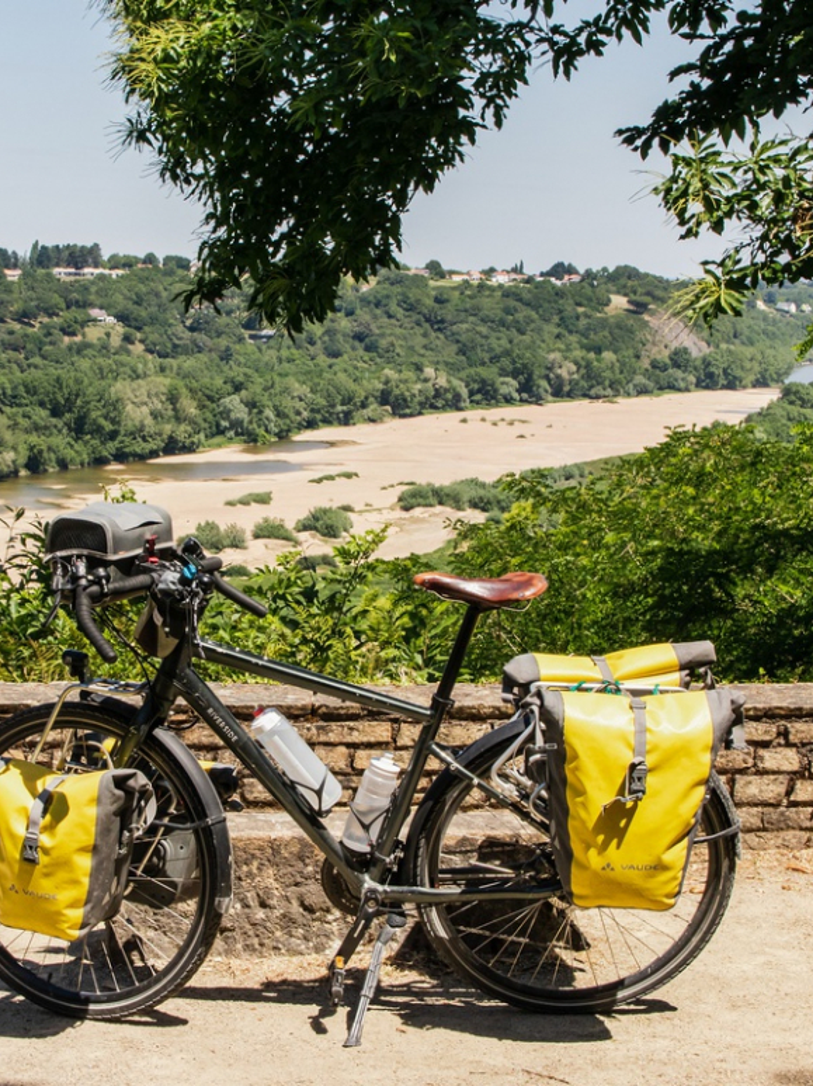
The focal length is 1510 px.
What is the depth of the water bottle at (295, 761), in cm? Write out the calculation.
Edge pixels: (256, 713), (334, 805)
True size: about 29.6 cm
Size in pixels = sqrt((334 - 256)^2 + (805 - 713)^2) = 121 px
Depth = focal length * true size / size in pixels = 1510 * 29.6 / 121 = 369.4 cm
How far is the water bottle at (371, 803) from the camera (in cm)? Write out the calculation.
Edge pixels: (390, 753), (351, 850)
True size: about 25.8 cm
Size in pixels = sqrt((390 - 351)^2 + (850 - 753)^2) = 105 px
Depth = focal length * true size / size in pixels = 1510 * 25.8 / 105 = 371.0 cm
